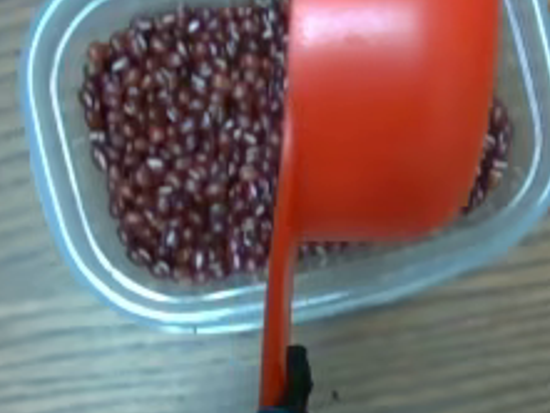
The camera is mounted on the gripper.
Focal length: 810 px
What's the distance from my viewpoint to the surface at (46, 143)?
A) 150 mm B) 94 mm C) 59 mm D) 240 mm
D
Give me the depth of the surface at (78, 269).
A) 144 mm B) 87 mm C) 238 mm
C
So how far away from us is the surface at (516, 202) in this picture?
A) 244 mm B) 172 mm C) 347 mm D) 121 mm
A
